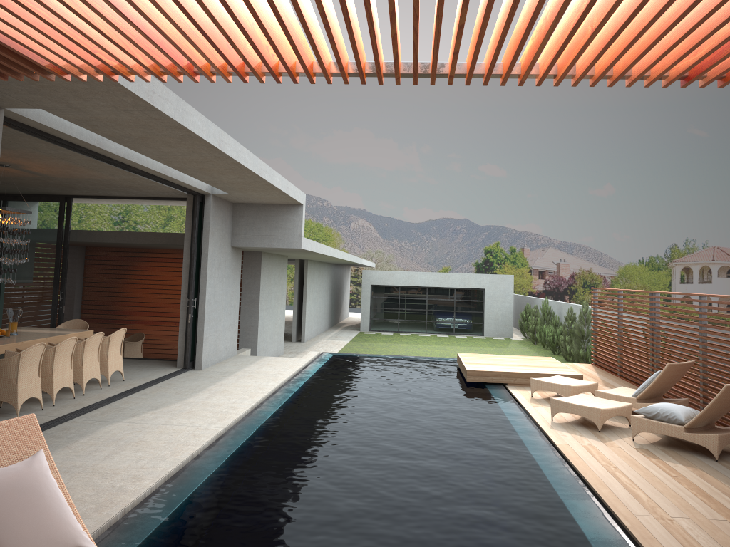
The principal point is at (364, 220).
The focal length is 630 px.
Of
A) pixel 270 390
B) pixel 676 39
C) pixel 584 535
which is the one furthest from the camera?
pixel 270 390

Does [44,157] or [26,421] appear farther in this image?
[44,157]

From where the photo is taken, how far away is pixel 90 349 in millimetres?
9041

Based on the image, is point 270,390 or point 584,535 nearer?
point 584,535

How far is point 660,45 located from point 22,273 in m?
12.9

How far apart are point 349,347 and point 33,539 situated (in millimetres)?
19591

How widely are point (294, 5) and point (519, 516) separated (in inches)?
165

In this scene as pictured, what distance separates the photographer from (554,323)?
21.6 meters

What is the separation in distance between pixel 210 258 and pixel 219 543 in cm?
802

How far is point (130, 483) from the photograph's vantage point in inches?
212

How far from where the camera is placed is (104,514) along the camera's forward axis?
15.4ft

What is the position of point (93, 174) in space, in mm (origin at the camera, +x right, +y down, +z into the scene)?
(-4279, -722, 9912)

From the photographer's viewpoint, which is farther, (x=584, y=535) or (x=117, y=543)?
(x=584, y=535)

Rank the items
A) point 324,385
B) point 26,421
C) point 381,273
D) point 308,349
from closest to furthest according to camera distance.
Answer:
point 26,421
point 324,385
point 308,349
point 381,273

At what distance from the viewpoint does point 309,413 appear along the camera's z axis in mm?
8344

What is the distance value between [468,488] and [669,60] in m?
3.92

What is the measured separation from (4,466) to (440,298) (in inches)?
1036

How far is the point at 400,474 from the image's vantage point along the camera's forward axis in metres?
5.89

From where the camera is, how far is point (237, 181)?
10.2 metres

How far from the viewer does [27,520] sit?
249 centimetres

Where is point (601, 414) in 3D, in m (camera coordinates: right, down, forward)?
(2.93, 2.41, 7.80)

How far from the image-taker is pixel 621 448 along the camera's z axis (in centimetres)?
709

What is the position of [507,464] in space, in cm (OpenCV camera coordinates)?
(143, 245, 635)
